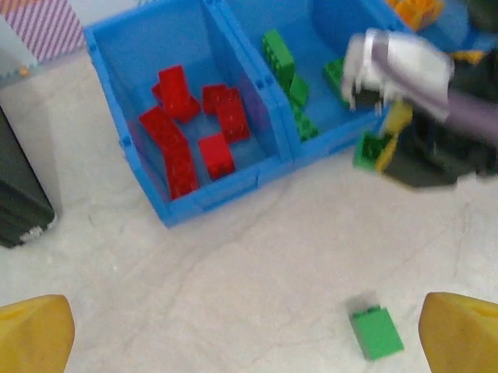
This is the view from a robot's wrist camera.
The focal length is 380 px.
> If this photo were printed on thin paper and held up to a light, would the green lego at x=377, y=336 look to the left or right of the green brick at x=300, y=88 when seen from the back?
left
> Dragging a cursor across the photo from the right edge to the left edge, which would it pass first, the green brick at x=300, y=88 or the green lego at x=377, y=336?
the green lego
